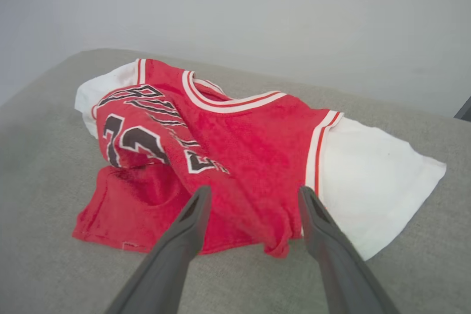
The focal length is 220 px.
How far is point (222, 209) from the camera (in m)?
0.159
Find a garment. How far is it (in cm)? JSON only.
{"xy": [277, 160], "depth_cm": 23.3}
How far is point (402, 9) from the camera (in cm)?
33.6
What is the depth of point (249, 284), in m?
0.174
